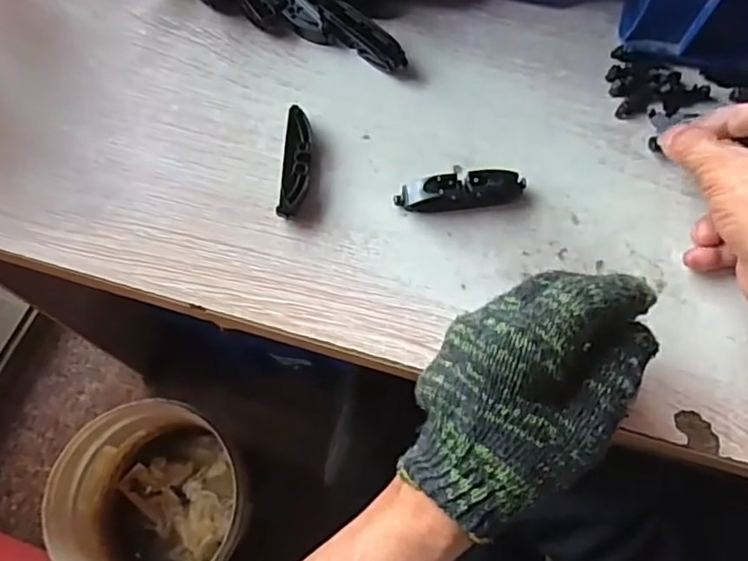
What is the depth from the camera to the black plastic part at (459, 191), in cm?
39.1
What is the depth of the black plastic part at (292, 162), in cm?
39.7
